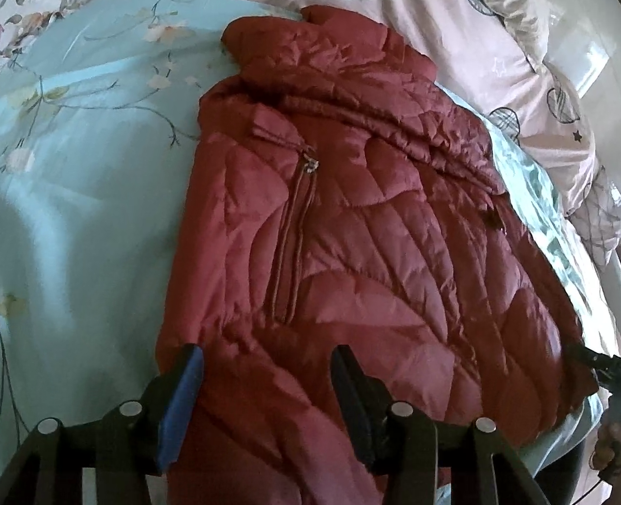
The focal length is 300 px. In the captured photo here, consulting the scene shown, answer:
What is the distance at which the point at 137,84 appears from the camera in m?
0.244

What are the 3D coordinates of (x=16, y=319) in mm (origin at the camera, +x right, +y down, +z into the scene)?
(-165, 35, 104)

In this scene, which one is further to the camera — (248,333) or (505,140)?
(505,140)

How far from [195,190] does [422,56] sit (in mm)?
519

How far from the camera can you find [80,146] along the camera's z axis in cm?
17.9

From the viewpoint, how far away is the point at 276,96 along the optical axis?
0.257 metres

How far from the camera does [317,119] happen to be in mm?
274

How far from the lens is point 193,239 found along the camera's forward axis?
0.142m

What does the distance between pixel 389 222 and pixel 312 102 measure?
0.137m

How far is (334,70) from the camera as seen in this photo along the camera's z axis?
11.02 inches

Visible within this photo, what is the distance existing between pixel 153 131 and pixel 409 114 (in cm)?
26.6

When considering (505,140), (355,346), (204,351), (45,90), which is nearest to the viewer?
(204,351)

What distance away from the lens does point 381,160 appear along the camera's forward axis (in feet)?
0.938

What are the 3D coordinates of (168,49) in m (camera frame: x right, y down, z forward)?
(-0.170, -0.271, 0.291)

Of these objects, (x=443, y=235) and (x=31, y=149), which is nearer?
(x=31, y=149)

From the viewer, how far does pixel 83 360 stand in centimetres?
11.5

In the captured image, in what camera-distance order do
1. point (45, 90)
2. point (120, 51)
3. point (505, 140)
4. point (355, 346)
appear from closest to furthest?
point (355, 346) < point (45, 90) < point (120, 51) < point (505, 140)

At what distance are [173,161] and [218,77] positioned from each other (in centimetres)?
16.6

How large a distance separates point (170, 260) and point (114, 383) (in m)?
0.082

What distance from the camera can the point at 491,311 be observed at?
25.4 cm

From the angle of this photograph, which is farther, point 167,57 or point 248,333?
point 167,57

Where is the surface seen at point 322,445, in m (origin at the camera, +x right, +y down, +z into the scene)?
(0.008, 0.080, 0.107)

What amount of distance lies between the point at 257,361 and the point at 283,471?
0.052m
